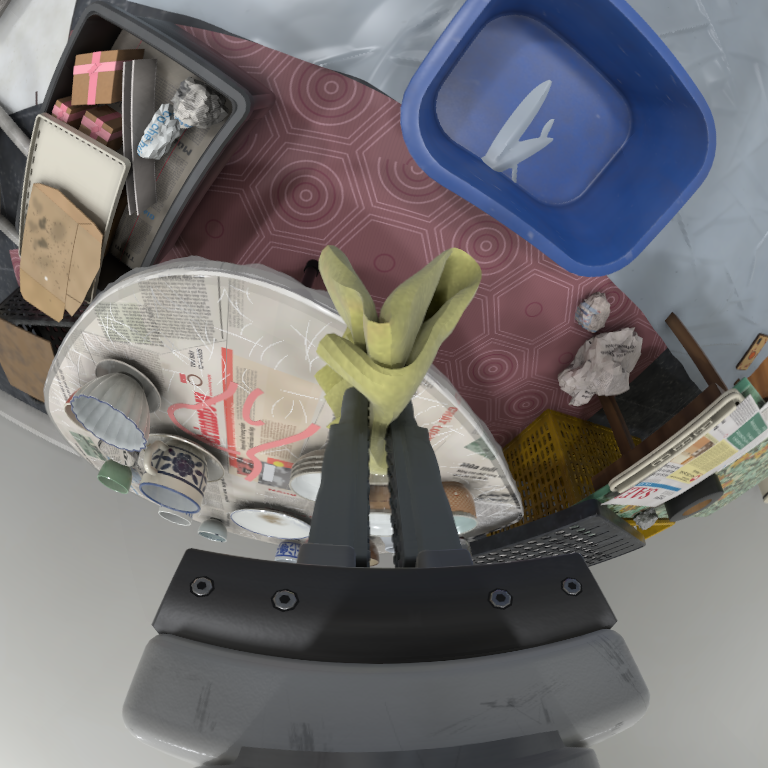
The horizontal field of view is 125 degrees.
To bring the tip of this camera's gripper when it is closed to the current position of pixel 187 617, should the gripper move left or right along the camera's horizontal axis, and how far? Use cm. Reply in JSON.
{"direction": "left", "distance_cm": 2.8}

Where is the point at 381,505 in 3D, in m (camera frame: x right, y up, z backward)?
(-0.003, -0.164, -0.454)

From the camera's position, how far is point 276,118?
380 millimetres

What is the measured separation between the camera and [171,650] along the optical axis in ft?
0.114

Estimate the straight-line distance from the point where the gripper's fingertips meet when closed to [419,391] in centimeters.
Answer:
18.8

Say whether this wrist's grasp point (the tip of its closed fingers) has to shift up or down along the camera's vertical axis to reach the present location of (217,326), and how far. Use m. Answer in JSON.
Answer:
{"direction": "up", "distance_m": 0.061}

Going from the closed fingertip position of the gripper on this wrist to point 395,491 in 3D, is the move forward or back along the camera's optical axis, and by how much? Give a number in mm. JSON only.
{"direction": "back", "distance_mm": 67}

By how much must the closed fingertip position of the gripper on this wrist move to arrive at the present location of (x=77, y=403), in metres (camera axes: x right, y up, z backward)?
(-0.344, -0.013, -0.124)

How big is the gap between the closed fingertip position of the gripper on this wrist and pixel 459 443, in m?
0.281

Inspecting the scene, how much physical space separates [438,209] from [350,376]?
47.1 centimetres

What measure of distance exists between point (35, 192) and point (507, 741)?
0.616 meters

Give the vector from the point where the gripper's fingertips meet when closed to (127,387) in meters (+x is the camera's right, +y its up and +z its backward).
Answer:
(-0.271, 0.006, -0.139)

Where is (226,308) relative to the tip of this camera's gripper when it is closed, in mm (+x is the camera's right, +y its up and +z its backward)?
(-131, 74, -108)

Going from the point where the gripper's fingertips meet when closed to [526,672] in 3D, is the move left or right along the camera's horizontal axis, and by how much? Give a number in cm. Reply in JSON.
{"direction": "right", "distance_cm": 2.5}

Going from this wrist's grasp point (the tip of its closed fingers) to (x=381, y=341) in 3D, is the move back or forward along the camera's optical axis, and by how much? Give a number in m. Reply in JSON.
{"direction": "back", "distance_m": 0.060}

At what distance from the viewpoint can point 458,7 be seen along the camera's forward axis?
253mm

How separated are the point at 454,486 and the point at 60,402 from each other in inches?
25.06

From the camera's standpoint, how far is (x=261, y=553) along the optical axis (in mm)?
1186

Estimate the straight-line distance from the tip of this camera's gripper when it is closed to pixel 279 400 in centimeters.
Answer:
22.7

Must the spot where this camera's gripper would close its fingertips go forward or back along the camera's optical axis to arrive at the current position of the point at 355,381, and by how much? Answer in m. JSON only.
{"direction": "back", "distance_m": 0.054}
